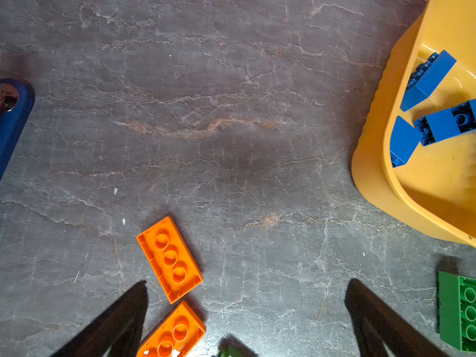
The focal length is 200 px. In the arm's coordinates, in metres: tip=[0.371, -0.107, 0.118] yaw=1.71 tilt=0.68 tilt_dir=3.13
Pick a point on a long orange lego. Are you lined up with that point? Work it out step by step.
Long orange lego: at (175, 267)
Where the gripper would land if it went straight down: (231, 255)
Offset right in the picture ≈ -0.052 m
Offset up in the picture ≈ -0.007 m
Picture right, in the arm's axes = (cos(yaw), sin(yaw)) = (cos(1.71), sin(1.71)) = (-0.139, 0.990)
Picture up, in the arm's axes = (-sin(yaw), cos(yaw)) = (-0.990, -0.139)
Move = offset right × picture right + offset up × picture up = -0.052 × (-0.139, 0.990) + (-0.007) × (-0.990, -0.139) = (0.014, -0.051) m
Goal = tip + move = (0.371, -0.107) + (0.014, -0.051) = (0.385, -0.158) m
Distance to move = √(0.014² + (-0.051)²) = 0.053 m
Lined up (within 0.02 m)? 0.053 ≥ 0.02, so no
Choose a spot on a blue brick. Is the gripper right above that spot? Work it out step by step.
Blue brick: at (426, 77)
Where the gripper would land if it went straight down: (231, 255)
Offset right in the picture ≈ 0.212 m
Offset up in the picture ≈ 0.175 m
Picture right, in the arm's axes = (cos(yaw), sin(yaw)) = (cos(1.71), sin(1.71)) = (-0.139, 0.990)
Picture up, in the arm's axes = (-sin(yaw), cos(yaw)) = (-0.990, -0.139)
Move = offset right × picture right + offset up × picture up = 0.212 × (-0.139, 0.990) + 0.175 × (-0.990, -0.139) = (-0.203, 0.186) m
Goal = tip + move = (0.371, -0.107) + (-0.203, 0.186) = (0.168, 0.079) m
Distance to move = √((-0.203)² + 0.186²) = 0.275 m
Lined up (within 0.02 m)? 0.275 ≥ 0.02, so no
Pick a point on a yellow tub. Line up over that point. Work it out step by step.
Yellow tub: at (460, 192)
Where the gripper would land if it went straight down: (231, 255)
Offset right in the picture ≈ 0.271 m
Offset up in the picture ≈ 0.060 m
Picture right, in the arm's axes = (cos(yaw), sin(yaw)) = (cos(1.71), sin(1.71)) = (-0.139, 0.990)
Picture up, in the arm's axes = (-sin(yaw), cos(yaw)) = (-0.990, -0.139)
Move = offset right × picture right + offset up × picture up = 0.271 × (-0.139, 0.990) + 0.060 × (-0.990, -0.139) = (-0.097, 0.260) m
Goal = tip + move = (0.371, -0.107) + (-0.097, 0.260) = (0.274, 0.153) m
Distance to move = √((-0.097)² + 0.260²) = 0.278 m
Lined up before the move (within 0.02 m)? 0.278 ≥ 0.02, so no
